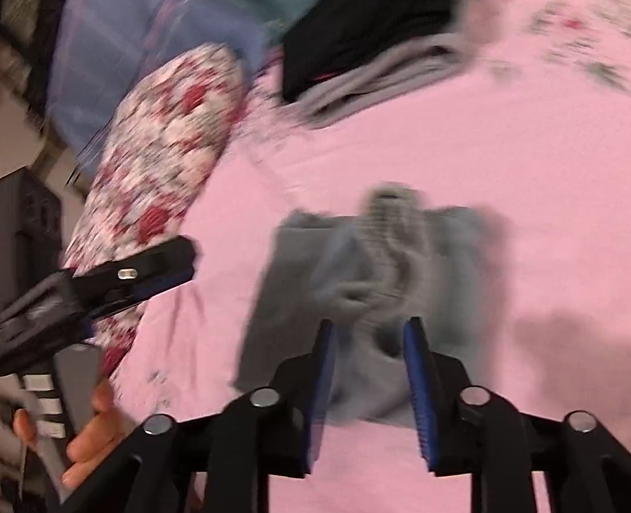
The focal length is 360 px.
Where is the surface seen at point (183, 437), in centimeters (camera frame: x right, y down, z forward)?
(-3.3, 4.2, 7.3)

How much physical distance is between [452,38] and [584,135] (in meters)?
0.179

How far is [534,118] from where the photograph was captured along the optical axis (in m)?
0.241

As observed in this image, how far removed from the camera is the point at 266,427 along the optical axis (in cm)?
7.5

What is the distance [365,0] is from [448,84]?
0.446 ft

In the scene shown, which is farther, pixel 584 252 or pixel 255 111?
pixel 255 111

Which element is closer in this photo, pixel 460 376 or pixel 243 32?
pixel 460 376

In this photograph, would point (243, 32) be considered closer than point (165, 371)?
No

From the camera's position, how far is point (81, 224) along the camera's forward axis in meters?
0.821

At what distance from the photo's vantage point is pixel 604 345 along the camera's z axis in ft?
0.457

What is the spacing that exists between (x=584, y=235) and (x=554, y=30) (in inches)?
9.73

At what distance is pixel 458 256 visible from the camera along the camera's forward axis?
19.4cm

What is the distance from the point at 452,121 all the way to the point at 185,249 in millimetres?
264

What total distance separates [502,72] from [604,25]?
13.1cm

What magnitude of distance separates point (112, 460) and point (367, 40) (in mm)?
400

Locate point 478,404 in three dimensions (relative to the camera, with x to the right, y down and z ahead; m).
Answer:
(0.036, 0.034, 0.071)

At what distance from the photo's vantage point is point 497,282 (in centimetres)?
20.7

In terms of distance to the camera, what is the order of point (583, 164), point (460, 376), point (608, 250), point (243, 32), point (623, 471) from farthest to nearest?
point (243, 32) > point (583, 164) > point (608, 250) > point (460, 376) > point (623, 471)

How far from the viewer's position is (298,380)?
9.2 cm

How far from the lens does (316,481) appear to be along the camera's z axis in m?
0.210

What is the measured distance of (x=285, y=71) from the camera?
43.0 centimetres

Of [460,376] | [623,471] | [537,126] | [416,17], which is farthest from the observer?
[416,17]

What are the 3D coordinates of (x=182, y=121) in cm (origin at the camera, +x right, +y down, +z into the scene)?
(-28.8, -27.4, 67.7)
